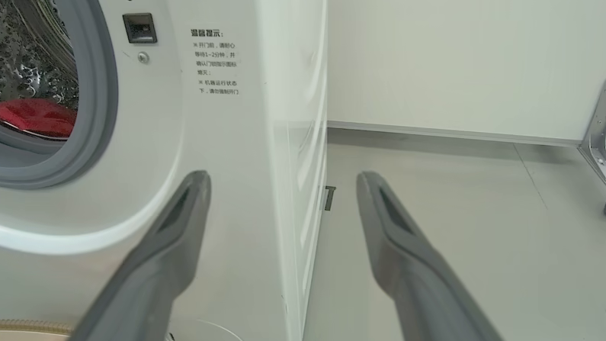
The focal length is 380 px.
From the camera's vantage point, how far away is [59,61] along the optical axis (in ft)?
2.03

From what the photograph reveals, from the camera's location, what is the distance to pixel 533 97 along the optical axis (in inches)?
31.22

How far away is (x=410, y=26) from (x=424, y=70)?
9.9 centimetres

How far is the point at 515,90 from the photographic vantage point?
31.09 inches

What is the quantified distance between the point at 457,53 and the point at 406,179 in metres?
0.28

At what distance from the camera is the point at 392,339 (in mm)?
545

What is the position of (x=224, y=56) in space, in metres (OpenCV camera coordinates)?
(-0.050, -0.072, 0.230)

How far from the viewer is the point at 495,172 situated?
2.858 feet

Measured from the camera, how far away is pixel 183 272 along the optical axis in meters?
0.08

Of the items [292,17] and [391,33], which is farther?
[391,33]

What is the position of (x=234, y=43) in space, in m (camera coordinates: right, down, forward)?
(-0.042, -0.078, 0.225)

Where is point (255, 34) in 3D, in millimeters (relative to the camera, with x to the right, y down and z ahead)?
(-29, -82, 222)

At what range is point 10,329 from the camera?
0.40 meters

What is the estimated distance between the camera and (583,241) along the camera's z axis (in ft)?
2.31

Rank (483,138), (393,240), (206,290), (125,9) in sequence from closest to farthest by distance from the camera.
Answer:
(393,240) < (125,9) < (206,290) < (483,138)

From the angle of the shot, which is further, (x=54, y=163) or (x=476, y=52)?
(x=476, y=52)

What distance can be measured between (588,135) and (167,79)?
0.89m

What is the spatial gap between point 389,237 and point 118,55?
0.25m

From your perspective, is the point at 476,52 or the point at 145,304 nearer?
the point at 145,304

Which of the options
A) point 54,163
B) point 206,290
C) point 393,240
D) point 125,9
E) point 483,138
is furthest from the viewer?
point 483,138

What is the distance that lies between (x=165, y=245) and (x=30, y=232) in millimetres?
426

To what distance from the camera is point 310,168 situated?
49.7cm

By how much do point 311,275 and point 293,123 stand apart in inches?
13.00
